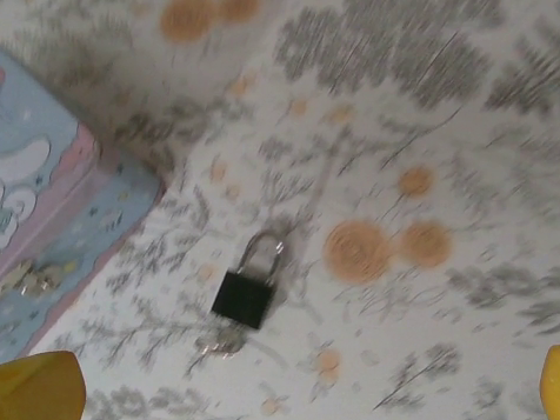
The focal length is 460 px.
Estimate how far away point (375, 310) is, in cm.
26.6
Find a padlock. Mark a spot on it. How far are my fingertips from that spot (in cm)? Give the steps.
Where the fingertips would meet: at (310, 371), depth ≈ 9.4 cm
Padlock: at (245, 297), depth ≈ 27.1 cm
Forward = object depth − fingertip depth = 27.1 − 9.4 = 17.7 cm
Right of the fingertips ≈ -3.7 cm
Down from the fingertips ≈ 2.4 cm
Straight-line distance = √(forward² + right² + down²) = √(17.7² + (-3.7)² + 2.4²) = 18.2 cm
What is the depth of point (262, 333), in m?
0.28
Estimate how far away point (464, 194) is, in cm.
27.2
